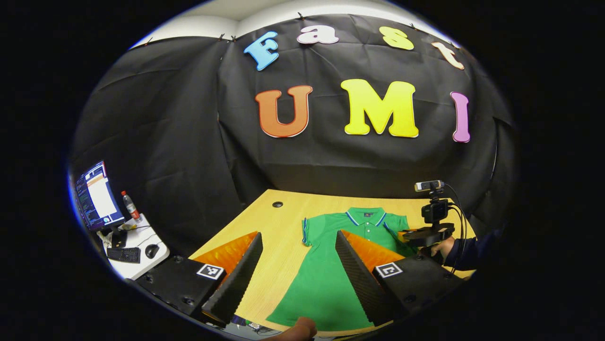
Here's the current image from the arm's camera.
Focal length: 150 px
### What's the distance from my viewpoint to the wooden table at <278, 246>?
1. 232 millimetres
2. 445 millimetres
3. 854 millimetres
2

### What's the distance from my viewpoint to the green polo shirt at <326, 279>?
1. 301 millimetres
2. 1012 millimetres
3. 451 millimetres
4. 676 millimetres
1

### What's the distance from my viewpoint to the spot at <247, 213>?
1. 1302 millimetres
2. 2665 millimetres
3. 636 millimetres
3

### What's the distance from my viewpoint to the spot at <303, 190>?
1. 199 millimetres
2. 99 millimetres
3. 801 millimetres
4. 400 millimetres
3

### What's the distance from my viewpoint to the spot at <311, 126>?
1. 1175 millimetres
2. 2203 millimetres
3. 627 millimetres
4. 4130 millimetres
3

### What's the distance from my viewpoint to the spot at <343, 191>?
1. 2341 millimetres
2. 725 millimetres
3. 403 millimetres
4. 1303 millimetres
2

